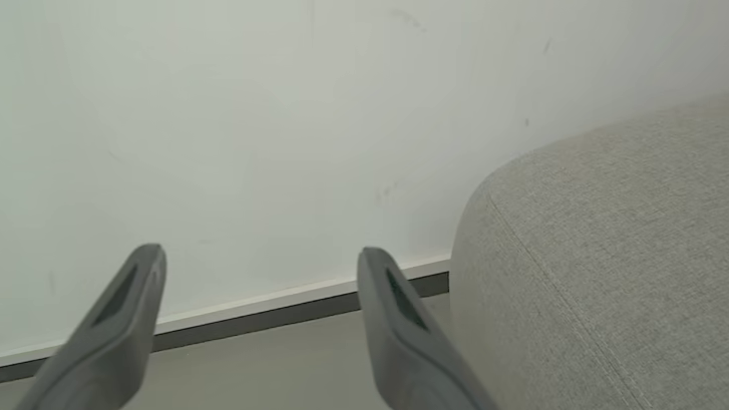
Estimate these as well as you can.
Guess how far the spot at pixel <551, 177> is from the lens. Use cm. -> 41.7cm
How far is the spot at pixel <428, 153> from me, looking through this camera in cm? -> 70.7cm
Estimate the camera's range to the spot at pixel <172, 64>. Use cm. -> 60.1cm
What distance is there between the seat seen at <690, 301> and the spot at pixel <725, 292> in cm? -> 1.6cm
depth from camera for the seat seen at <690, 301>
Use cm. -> 28.2cm
